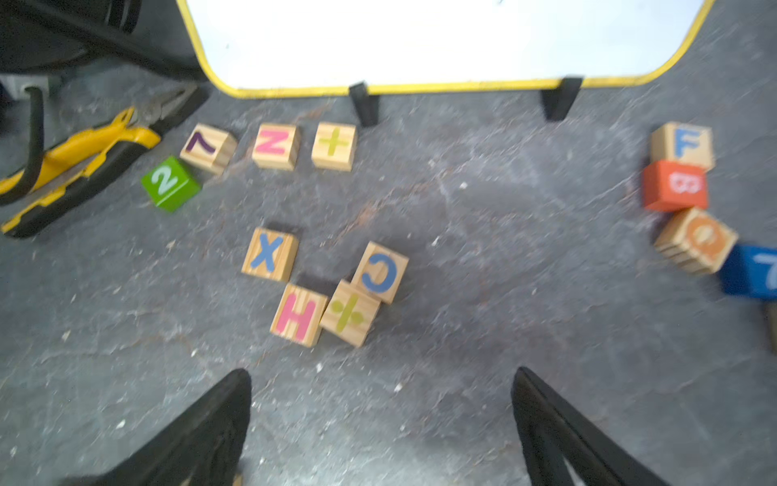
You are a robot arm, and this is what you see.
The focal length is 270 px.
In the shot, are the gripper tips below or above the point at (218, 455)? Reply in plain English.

The gripper tips appear above the point at (218, 455) in the shot.

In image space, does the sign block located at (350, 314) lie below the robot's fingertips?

No.

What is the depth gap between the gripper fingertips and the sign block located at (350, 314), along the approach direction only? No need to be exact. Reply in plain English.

Only counting the approach direction, the sign block located at (350, 314) is forward of the fingertip plane by 7 cm.

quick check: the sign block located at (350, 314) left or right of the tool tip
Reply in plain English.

From the hand's current position, the sign block located at (350, 314) is to the left.

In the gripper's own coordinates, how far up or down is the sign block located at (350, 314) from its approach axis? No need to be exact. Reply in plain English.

For the arm to point straight at the sign block located at (350, 314), its up/down shift in gripper coordinates is 3 cm down.

